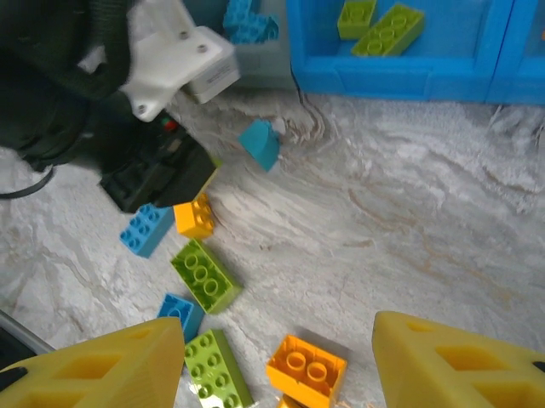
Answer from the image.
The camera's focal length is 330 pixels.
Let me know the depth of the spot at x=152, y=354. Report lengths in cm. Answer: The spot at x=152, y=354 appears at a camera distance of 7.3 cm.
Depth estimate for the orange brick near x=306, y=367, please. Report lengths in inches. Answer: In camera coordinates, the orange brick near x=306, y=367 has a depth of 9.1 in.
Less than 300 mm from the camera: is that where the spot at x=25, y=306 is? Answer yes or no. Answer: No
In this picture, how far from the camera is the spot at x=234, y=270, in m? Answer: The estimated depth of the spot at x=234, y=270 from the camera is 0.301 m.
